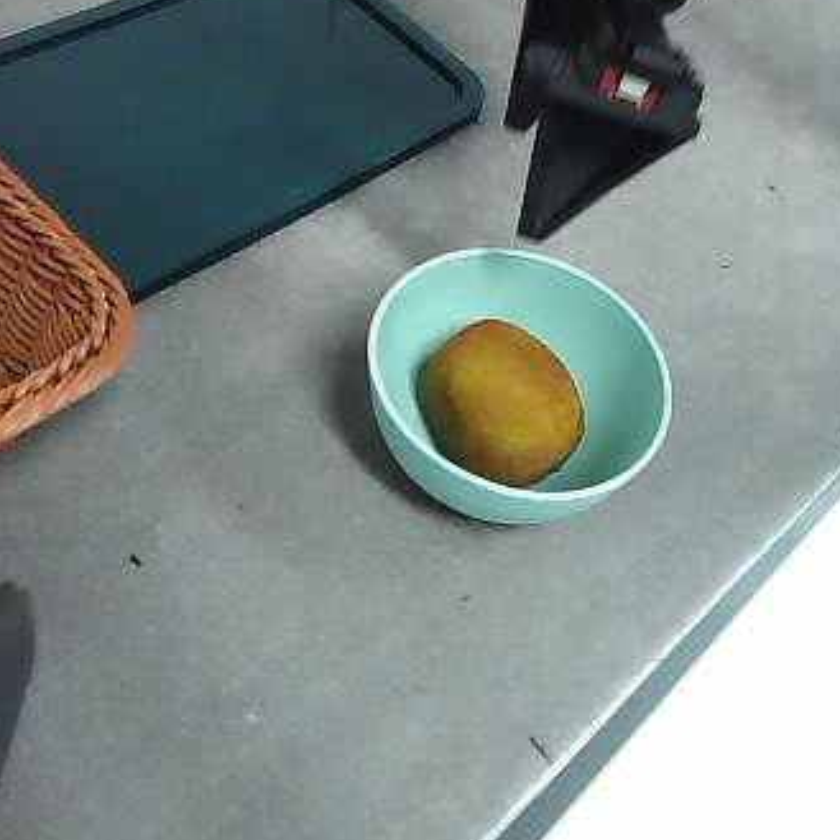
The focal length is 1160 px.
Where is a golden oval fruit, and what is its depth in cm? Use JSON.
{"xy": [501, 402], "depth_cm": 44.9}
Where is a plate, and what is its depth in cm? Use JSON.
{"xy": [205, 108], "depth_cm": 56.8}
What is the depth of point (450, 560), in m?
0.448
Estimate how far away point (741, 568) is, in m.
0.477
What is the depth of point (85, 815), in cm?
36.3
